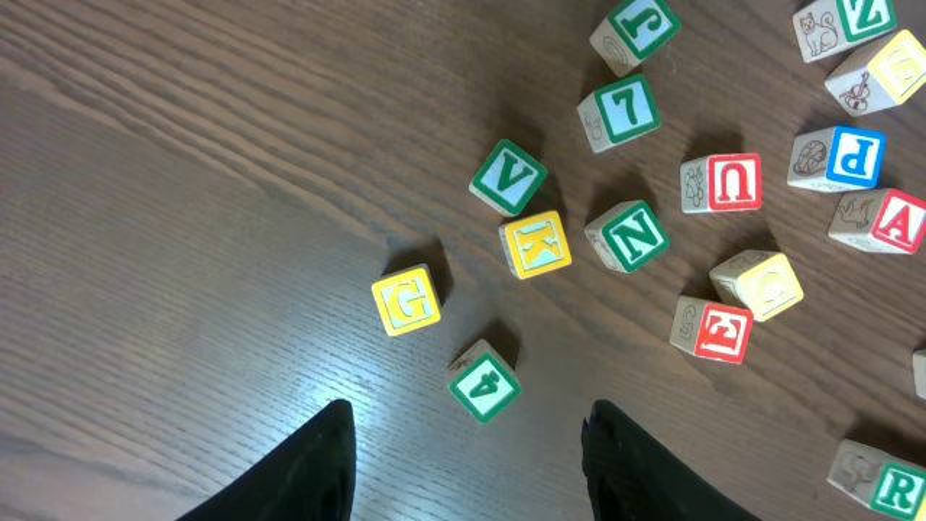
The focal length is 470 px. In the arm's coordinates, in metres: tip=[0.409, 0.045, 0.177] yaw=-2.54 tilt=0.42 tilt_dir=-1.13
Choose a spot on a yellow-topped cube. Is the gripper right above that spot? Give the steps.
Yellow-topped cube: pixel (402, 291)
Going straight down, the gripper lands at: (443, 312)
Gap right in the image ≈ -0.021 m
Gap up in the image ≈ 0.011 m
Image right, in the arm's axes = (cos(yaw), sin(yaw)) = (cos(-2.54), sin(-2.54)) = (-0.824, -0.566)
Image up, in the arm's axes = (-sin(yaw), cos(yaw)) = (0.566, -0.824)
Move = gap right × image right + gap up × image up = -0.021 × (-0.824, -0.566) + 0.011 × (0.566, -0.824) = (0.024, 0.003) m
Goal = tip + move = (0.409, 0.045) + (0.024, 0.003) = (0.433, 0.048) m
Distance to move = √(0.024² + 0.003²) = 0.024 m
Lined up (within 0.02 m)? 0.024 ≥ 0.02, so no
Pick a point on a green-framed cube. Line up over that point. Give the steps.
Green-framed cube: pixel (510, 178)
Going straight down, the gripper lands at: (443, 312)
Gap right in the image ≈ 0.034 m
Gap up in the image ≈ 0.071 m
Image right, in the arm's axes = (cos(yaw), sin(yaw)) = (cos(-2.54), sin(-2.54)) = (-0.824, -0.566)
Image up, in the arm's axes = (-sin(yaw), cos(yaw)) = (0.566, -0.824)
Move = gap right × image right + gap up × image up = 0.034 × (-0.824, -0.566) + 0.071 × (0.566, -0.824) = (0.012, -0.078) m
Goal = tip + move = (0.409, 0.045) + (0.012, -0.078) = (0.421, -0.033) m
Distance to move = √(0.012² + (-0.078)²) = 0.079 m
Lined up before moving (within 0.02 m)? 0.079 ≥ 0.02, so no
